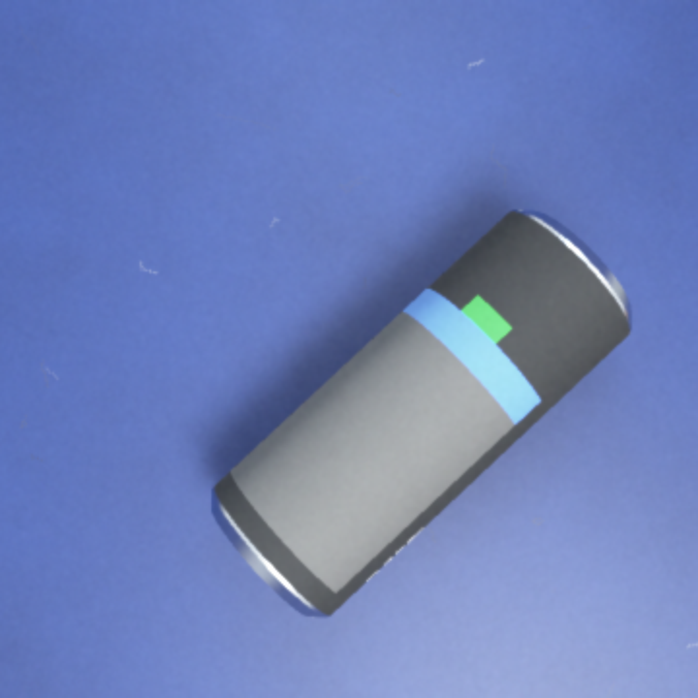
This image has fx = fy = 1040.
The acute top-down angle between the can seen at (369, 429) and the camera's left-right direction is 43°.
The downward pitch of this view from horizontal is 87°.
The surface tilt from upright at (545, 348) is 68°.
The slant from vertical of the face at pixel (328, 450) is 65°.
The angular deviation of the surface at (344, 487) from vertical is 88°.
